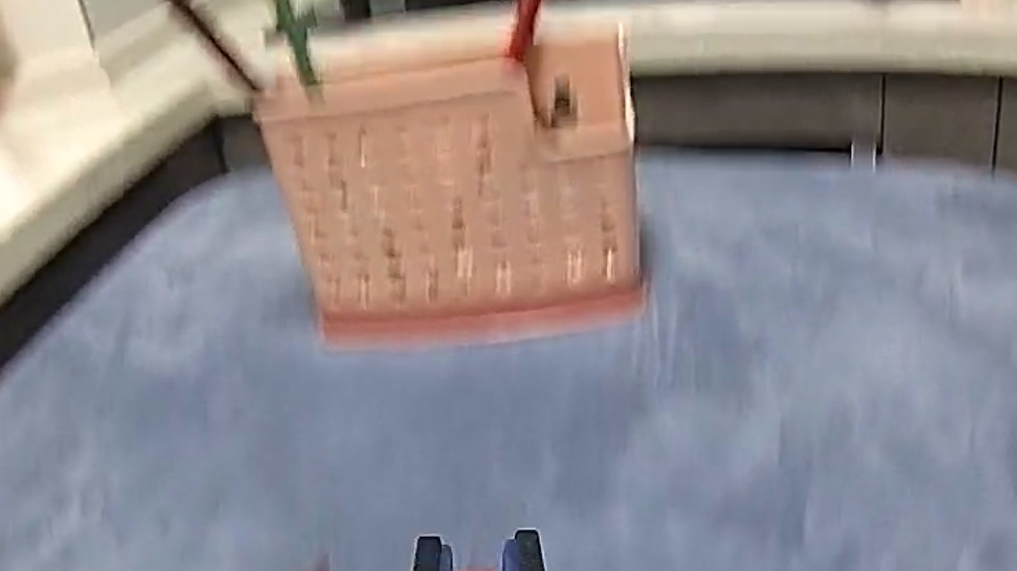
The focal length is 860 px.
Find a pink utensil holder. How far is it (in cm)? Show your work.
Pixel: (462, 196)
Opposite edges: (290, 216), (634, 172)
Apparent span = sqrt((634 - 290)^2 + (216 - 172)^2) = 347 px
Physical span: about 18.0 cm
Depth = focal length * physical span / apparent span = 860 * 18.0 / 347 = 44.6 cm
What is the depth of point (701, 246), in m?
0.51
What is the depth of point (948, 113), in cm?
70.5
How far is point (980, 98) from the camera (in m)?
0.69
